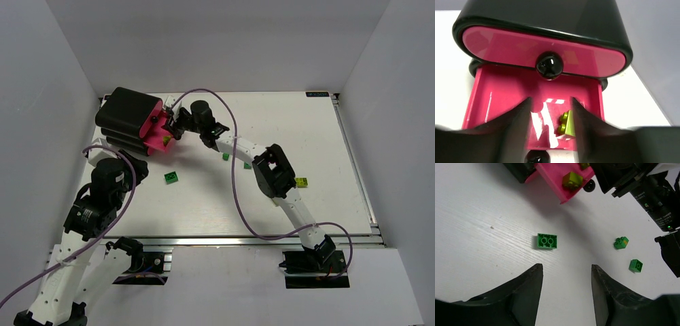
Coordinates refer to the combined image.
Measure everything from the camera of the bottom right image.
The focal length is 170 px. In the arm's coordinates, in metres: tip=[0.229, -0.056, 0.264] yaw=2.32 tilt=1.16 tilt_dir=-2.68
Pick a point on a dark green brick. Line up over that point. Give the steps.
Dark green brick: pixel (548, 241)
Where the gripper would land: (503, 275)
Gap right in the picture ~ 0.086 m
Gap up in the picture ~ 0.077 m
Picture right, in the arm's axes = (cos(yaw), sin(yaw)) = (cos(2.32), sin(2.32)) = (-0.681, 0.732)
Picture up, in the arm's axes = (-sin(yaw), cos(yaw)) = (-0.732, -0.681)
Move = gap right * picture right + gap up * picture up = 0.086 * (-0.681, 0.732) + 0.077 * (-0.732, -0.681) = (-0.115, 0.011) m
Goal = tip + move = (0.229, -0.056) + (-0.115, 0.011) = (0.114, -0.045) m
Distance to move = sqrt((-0.115)**2 + 0.011**2) = 0.116 m
Lined up to begin with (within 0.02 m)? 0.116 >= 0.02, so no
